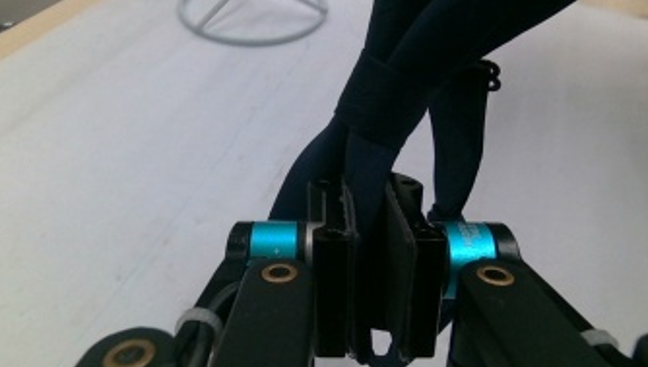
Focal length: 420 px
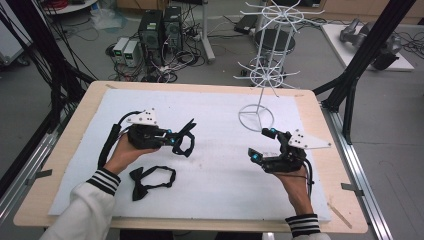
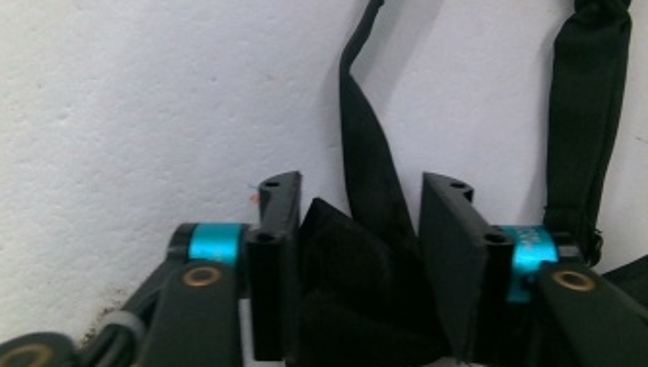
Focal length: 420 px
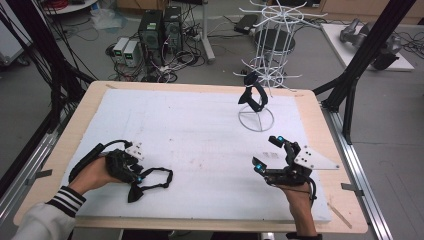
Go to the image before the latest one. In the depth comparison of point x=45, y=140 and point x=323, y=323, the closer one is point x=323, y=323.
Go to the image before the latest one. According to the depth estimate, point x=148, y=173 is 4.5 inches from the camera.
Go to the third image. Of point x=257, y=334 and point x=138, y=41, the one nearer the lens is point x=257, y=334.
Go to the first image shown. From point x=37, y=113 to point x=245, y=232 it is 10.7 inches.
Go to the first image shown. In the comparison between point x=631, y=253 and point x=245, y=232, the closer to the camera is point x=245, y=232.
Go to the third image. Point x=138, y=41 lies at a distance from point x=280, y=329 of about 3.5 inches.
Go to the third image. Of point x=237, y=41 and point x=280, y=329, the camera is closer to point x=280, y=329.
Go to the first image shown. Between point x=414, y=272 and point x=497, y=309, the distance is 0.6 inches.
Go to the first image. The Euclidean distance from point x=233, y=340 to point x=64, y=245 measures 8.0 inches.
